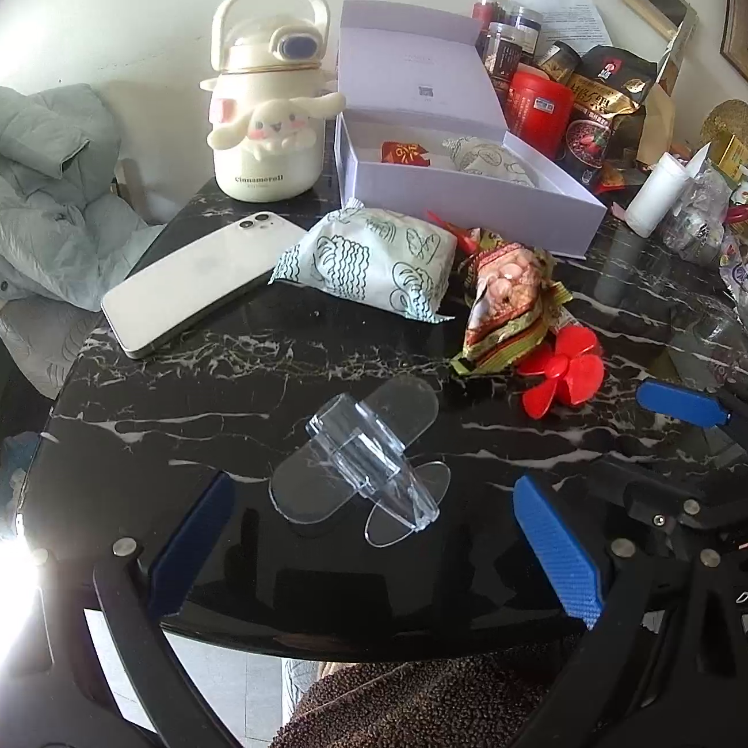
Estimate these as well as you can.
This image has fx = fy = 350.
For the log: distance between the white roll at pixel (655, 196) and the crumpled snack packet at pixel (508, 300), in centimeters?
41.7 cm or so.
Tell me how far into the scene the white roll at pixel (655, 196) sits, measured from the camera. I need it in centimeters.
I'd estimate 32.8 cm.
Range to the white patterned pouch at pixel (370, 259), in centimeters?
It's 17.1 cm away.
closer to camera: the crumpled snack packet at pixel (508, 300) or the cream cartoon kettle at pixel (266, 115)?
the crumpled snack packet
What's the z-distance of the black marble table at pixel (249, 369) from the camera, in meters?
I'd estimate 0.167 m.
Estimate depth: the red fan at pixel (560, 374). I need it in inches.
Estimated at 6.1 in.
